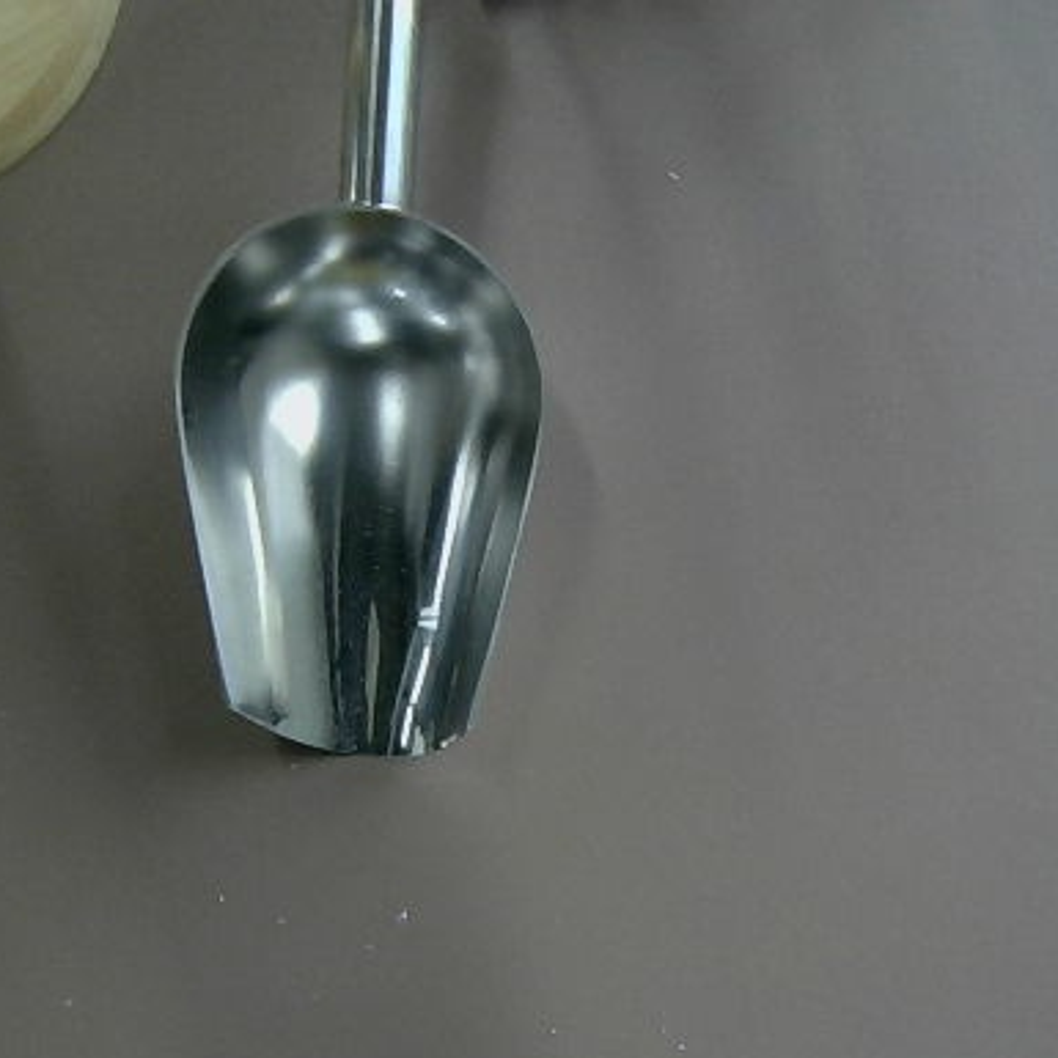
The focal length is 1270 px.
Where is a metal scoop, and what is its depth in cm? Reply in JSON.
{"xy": [361, 372], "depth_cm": 33.7}
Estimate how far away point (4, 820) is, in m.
0.37
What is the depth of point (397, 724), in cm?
35.5
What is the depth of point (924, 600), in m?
0.36
